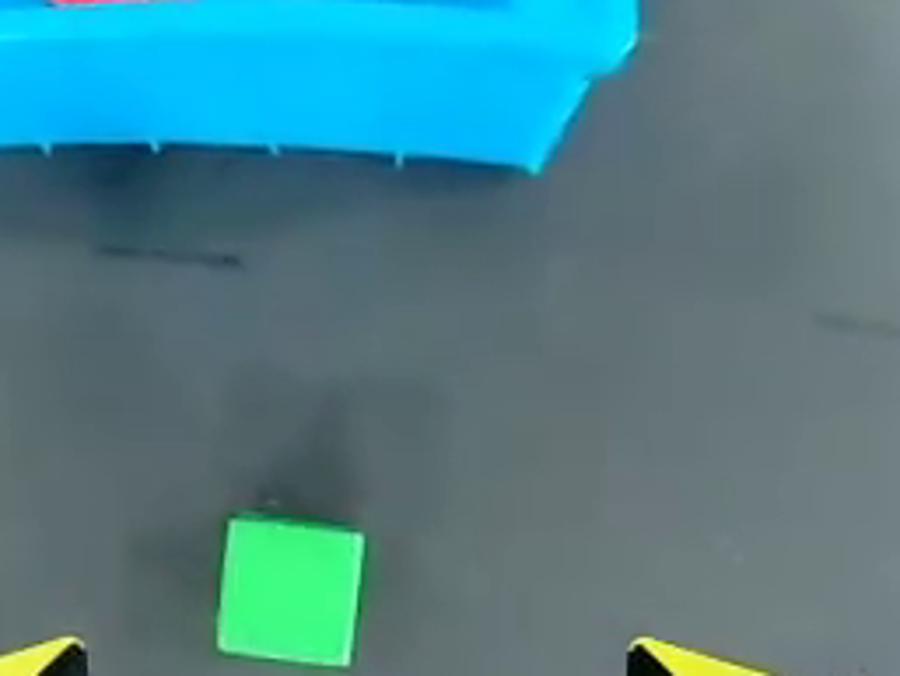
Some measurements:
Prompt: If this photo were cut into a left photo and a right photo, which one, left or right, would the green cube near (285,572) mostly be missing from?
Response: right

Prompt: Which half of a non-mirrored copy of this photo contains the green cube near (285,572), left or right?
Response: left

